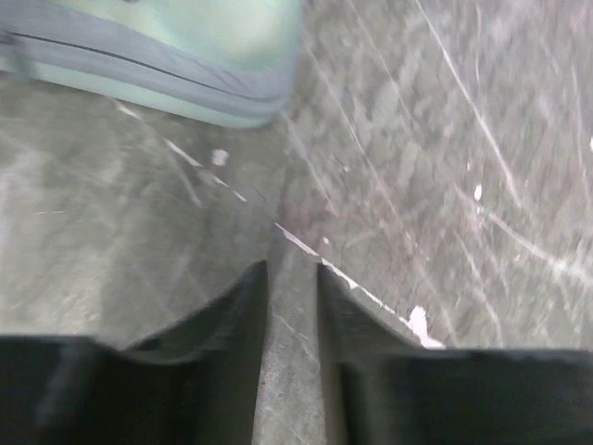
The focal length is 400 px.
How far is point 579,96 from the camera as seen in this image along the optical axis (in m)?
0.254

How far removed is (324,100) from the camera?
7.59 inches

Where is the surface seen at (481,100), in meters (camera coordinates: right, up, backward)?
(0.106, 0.070, -0.226)

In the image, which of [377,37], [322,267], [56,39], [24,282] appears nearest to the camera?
[56,39]

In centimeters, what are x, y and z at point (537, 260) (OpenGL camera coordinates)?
(14.4, -2.3, -23.2)

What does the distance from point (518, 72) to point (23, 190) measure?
263 millimetres

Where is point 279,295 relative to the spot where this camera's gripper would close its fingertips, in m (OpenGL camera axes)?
(-0.006, -0.014, -0.030)

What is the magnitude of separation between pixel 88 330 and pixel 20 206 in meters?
0.052

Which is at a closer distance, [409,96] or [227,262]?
[227,262]

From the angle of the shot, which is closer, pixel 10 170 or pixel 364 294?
pixel 10 170

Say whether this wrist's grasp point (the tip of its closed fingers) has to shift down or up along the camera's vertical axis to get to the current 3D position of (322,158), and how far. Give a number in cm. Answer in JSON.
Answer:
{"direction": "up", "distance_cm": 4.9}

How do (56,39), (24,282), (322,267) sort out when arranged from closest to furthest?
(56,39)
(24,282)
(322,267)

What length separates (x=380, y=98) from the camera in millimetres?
203

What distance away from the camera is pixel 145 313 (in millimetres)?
160

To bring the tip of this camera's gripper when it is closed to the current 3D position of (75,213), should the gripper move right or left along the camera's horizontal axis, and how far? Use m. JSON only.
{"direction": "left", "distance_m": 0.083}

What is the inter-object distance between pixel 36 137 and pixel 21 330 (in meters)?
0.071

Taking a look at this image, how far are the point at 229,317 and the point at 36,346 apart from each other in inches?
2.30

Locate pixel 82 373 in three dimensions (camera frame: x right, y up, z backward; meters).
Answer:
(-0.020, -0.014, -0.037)

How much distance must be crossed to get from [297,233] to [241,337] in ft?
0.296

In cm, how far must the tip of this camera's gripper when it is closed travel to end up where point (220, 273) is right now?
3.8

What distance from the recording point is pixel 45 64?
127 mm

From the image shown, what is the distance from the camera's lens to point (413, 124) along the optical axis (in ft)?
0.686

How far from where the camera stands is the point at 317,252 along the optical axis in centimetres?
18.6

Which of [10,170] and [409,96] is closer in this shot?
[10,170]

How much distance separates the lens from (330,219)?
19.0 cm

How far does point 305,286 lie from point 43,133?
122mm

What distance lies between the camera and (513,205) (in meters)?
0.229
